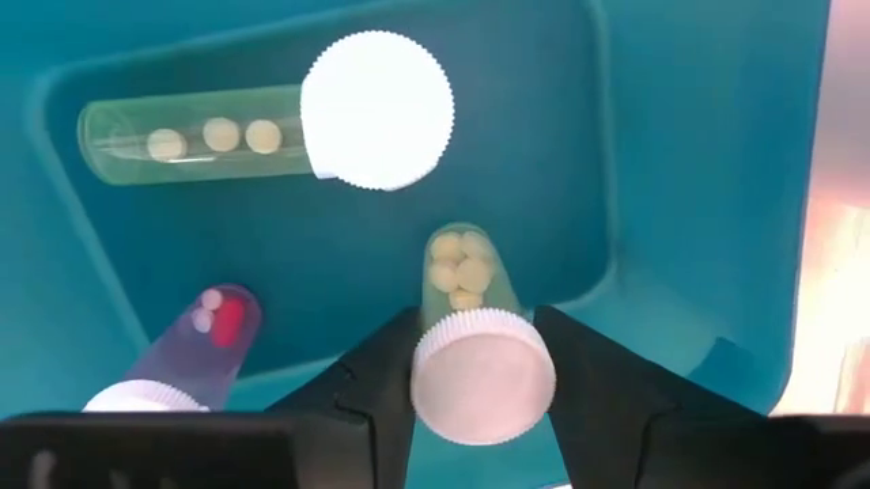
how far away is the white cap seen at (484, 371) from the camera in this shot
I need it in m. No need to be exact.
0.08
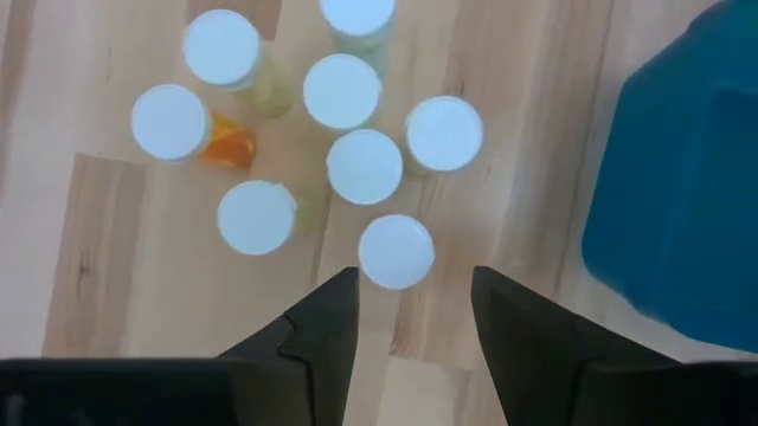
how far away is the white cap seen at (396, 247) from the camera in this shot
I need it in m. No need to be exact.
0.13
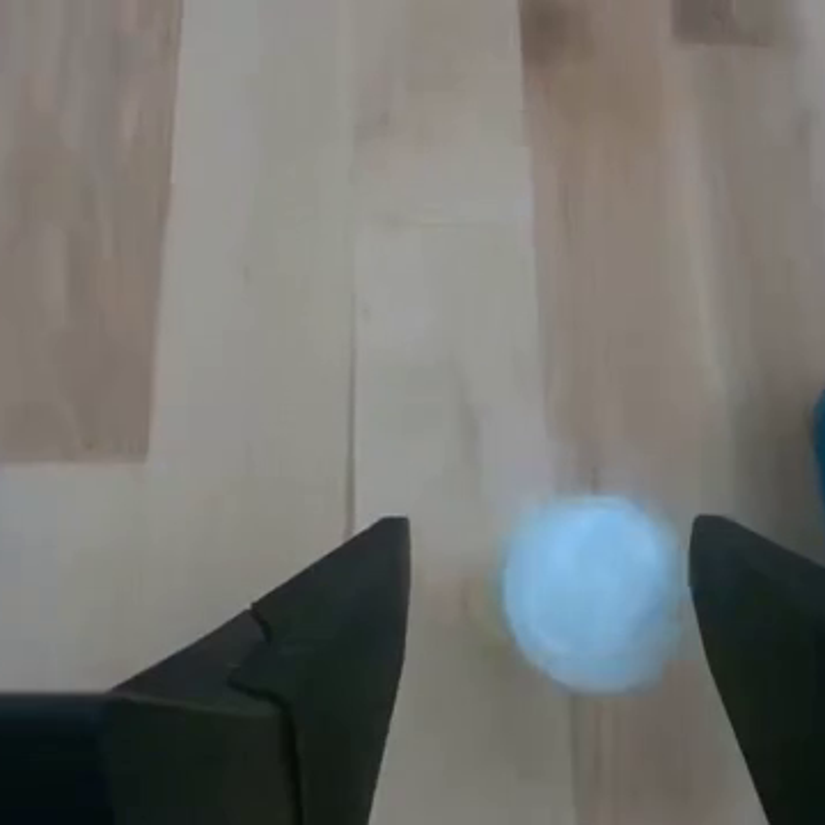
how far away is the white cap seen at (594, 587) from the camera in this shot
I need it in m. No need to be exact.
0.10
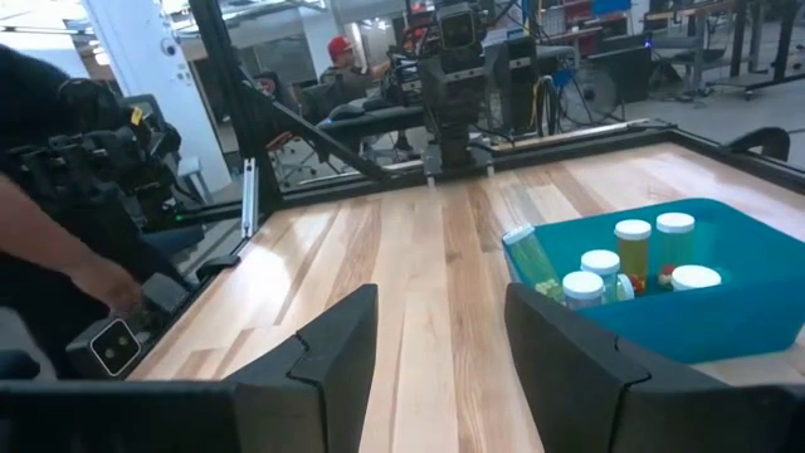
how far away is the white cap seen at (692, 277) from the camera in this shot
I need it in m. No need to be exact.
0.26
